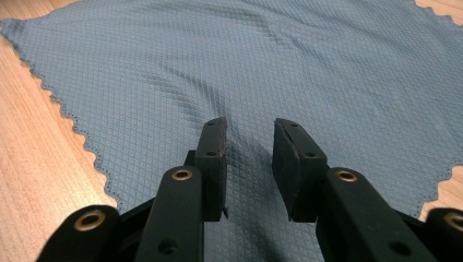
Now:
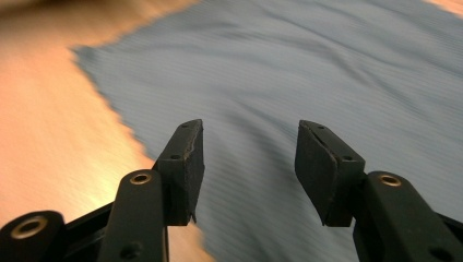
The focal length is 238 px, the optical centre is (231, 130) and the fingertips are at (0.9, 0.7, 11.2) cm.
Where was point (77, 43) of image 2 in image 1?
[7, 17]
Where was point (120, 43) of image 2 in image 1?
[50, 15]
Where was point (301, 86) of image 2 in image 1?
[228, 51]
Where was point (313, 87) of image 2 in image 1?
[240, 52]
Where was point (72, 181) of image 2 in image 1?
out of view
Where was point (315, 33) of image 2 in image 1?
[239, 0]
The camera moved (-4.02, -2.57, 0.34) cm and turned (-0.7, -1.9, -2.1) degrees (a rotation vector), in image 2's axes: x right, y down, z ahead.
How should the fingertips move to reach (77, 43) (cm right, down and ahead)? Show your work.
Match in image 1: (7, 17)
Lens distortion: small
Without the rotation = (7, 17) rotated by (0.7, 1.9, 2.1) degrees = (24, 9)
Disparity in x = 24 − 77 = -53 px
Pixels from centre = 24 − 231 = -207 px
Depth = (focal length × move right − pixels from centre × move ahead) ÷ disparity = (238 × (-4.02) − (-207) × 0.34) ÷ (-53) = (-956.76 − (-70.38)) ÷ (-53) = -886.38 ÷ (-53) = 16.7 cm
Right of the camera = (x − centre x) × depth ÷ focal length = (77 − 231) × 16.7 ÷ 238 = -10.8 cm
Down from the camera = (y − centre y) × depth ÷ focal length = (43 − 130) × 16.7 ÷ 238 = -6.1 cm
Offset = (right, down, depth) − fingertips = (-10.8, -6.1, 16.7) − (0.9, 0.7, 11.2) = (-11.7, -6.8, 5.5) cm
Between the fingers? no
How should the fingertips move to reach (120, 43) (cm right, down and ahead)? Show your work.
Match in image 1: (50, 15)
Lens distortion: small
Without the rotation = (50, 15) rotated by (0.7, 1.9, 2.1) degrees = (65, 8)
Disparity in x = 65 − 120 = -55 px
Pixels from centre = 65 − 231 = -166 px
Depth = (focal length × move right − pixels from centre × move ahead) ÷ disparity = (238 × (-4.02) − (-166) × 0.34) ÷ (-55) = (-956.76 − (-56.44)) ÷ (-55) = -900.32 ÷ (-55) = 16.4 cm
Right of the camera = (x − centre x) × depth ÷ focal length = (120 − 231) × 16.4 ÷ 238 = -7.6 cm
Down from the camera = (y − centre y) × depth ÷ focal length = (43 − 130) × 16.4 ÷ 238 = -6.0 cm
Offset = (right, down, depth) − fingertips = (-7.6, -6.0, 16.4) − (0.9, 0.7, 11.2) = (-8.5, -6.7, 5.2) cm
Between the fingers? no
